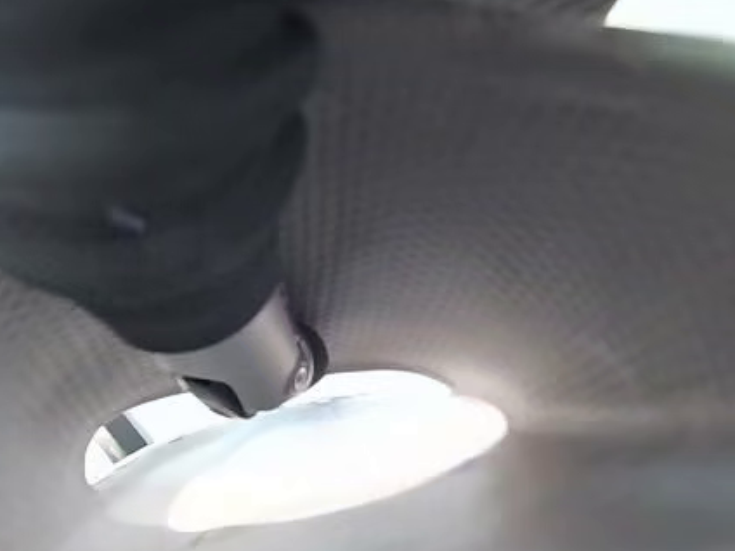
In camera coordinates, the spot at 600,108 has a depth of 9.0 centimetres.
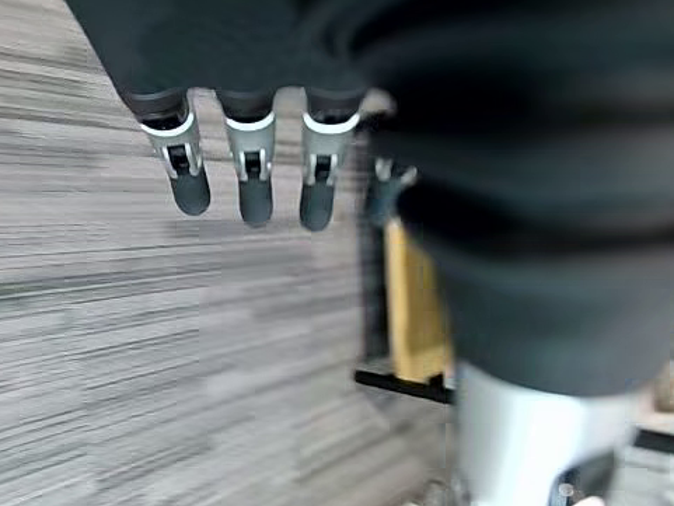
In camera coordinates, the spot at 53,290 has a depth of 55.5 centimetres.
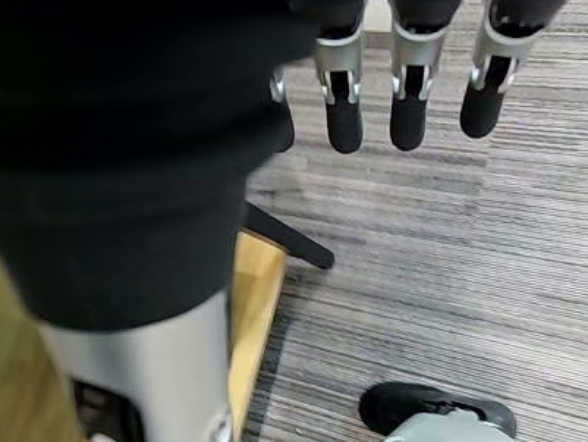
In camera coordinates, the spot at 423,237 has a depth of 58.5 centimetres.
